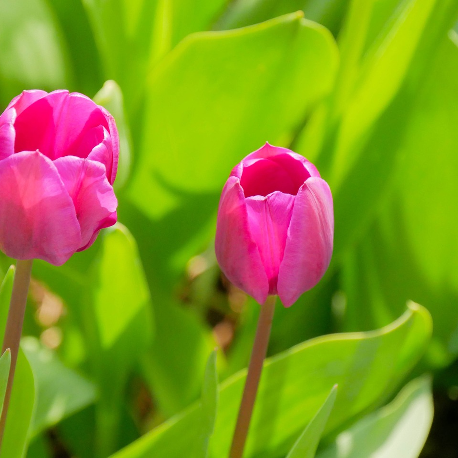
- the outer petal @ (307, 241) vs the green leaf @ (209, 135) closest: the outer petal
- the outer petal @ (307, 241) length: 4.1 cm
